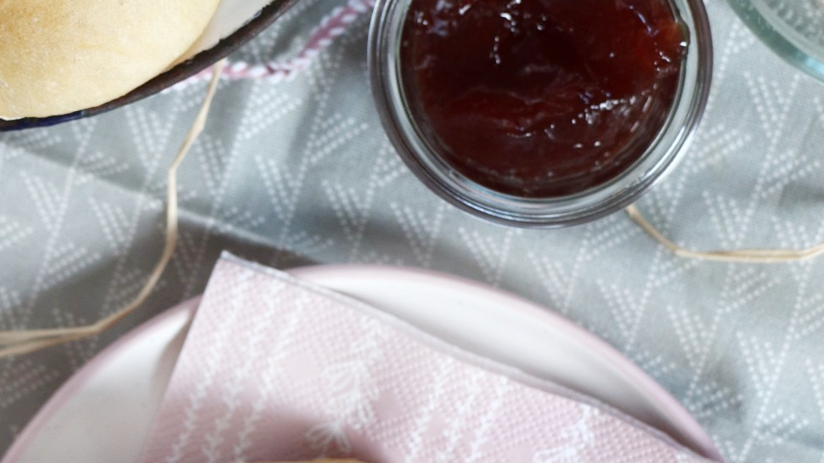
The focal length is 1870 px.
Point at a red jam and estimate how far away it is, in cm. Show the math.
Position in the image: (540, 57)
Edges: (403, 70), (684, 44)
Apparent size = √((684 − 403)² + (70 − 44)²) = 282 px
Real size ≈ 6.2 cm
Depth = focal length × real size ÷ apparent size = 1870 × 6.2 ÷ 282 = 41.1 cm
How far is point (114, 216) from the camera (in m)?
0.436
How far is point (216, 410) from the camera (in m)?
0.426
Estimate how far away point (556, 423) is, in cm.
42.2
